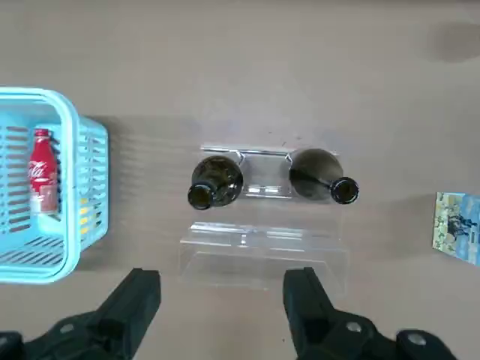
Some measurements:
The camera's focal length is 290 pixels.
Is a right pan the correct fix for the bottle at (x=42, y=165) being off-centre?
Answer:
No
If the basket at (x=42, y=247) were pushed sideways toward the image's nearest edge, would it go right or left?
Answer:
Left
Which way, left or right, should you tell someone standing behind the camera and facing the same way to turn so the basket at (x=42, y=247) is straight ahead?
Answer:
Left
